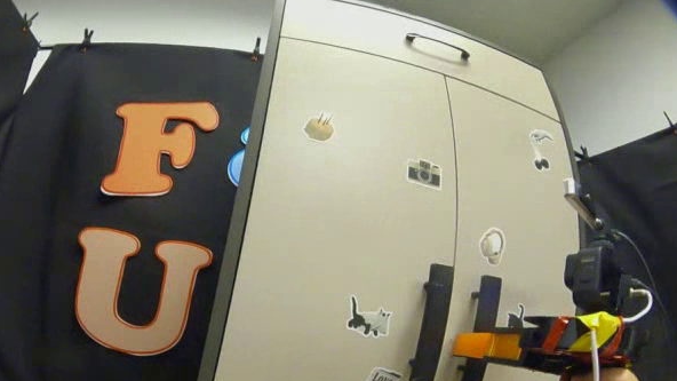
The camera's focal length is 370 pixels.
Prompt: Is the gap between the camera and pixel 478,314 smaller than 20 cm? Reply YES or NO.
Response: NO.

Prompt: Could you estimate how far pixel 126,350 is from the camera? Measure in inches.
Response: 25.6 in.

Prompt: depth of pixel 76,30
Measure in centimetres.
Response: 96.5 cm.

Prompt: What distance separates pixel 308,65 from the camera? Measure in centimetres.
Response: 48.5 cm.

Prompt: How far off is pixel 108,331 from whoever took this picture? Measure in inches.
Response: 25.6 in.

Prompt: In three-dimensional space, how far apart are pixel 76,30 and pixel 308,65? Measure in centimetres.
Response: 108.8 cm.

